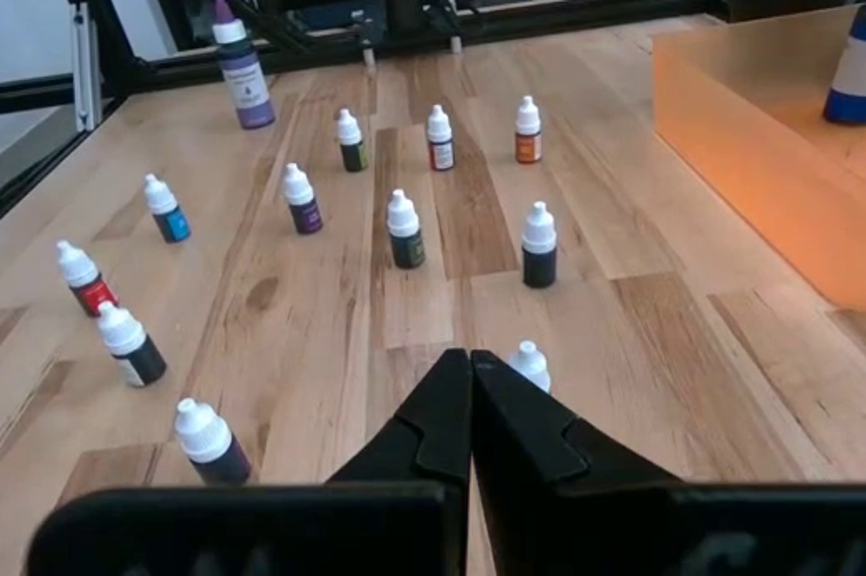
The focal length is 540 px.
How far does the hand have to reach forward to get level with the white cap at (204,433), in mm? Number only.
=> 73
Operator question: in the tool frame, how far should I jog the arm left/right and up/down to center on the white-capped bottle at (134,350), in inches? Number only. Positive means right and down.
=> (-5.8, 2.7)
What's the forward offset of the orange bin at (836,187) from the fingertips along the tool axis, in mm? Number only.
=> 140
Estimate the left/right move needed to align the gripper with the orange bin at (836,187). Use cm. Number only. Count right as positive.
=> 17.5
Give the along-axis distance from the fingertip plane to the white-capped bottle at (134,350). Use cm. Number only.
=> 13.8
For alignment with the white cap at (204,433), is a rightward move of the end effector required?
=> nope
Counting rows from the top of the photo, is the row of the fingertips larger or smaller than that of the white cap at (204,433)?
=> smaller
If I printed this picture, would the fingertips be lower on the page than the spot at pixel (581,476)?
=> nope
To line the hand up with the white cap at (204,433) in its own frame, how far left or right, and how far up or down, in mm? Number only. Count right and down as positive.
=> (-89, 69)
